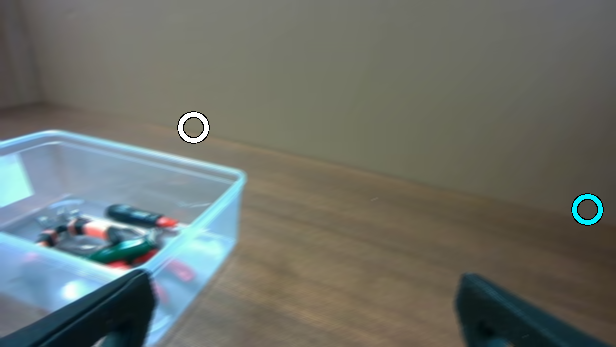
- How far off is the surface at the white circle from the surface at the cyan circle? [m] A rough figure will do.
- about 0.81 metres
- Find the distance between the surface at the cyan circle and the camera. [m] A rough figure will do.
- about 0.53 metres
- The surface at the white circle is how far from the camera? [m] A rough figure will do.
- about 0.75 metres
